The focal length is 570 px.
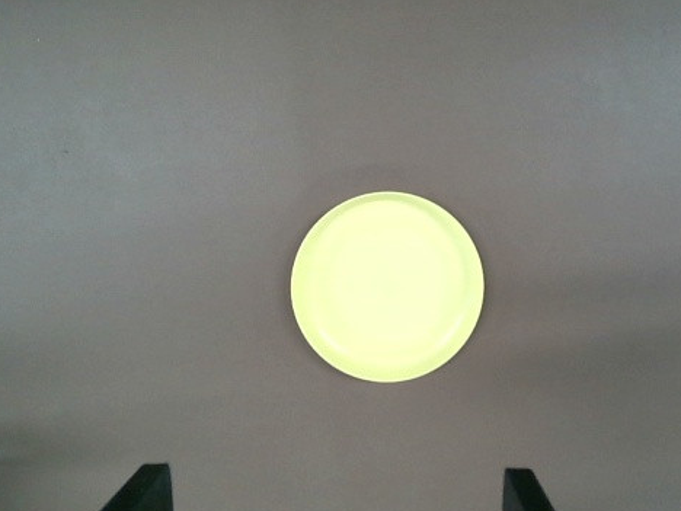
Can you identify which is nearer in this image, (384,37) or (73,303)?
(384,37)

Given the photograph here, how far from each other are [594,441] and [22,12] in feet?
2.27

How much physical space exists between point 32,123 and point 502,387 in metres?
0.52

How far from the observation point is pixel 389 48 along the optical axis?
0.53 metres

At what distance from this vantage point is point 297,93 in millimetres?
539

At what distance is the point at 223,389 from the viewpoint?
0.57 m

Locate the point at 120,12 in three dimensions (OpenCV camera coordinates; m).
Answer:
(-0.203, -0.224, 0.541)

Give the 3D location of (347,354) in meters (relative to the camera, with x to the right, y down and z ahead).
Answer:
(0.007, 0.098, 0.554)

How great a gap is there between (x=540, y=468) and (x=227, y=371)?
1.101 feet

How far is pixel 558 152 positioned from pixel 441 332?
0.21m

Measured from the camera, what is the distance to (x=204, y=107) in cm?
54.5

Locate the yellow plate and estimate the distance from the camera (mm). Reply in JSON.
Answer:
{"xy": [387, 284], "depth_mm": 546}

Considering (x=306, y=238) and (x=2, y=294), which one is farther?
(x=2, y=294)

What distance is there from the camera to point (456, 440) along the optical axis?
22.14 inches

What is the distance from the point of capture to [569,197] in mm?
535

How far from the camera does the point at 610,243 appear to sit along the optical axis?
21.13 inches

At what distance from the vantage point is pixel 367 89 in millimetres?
536
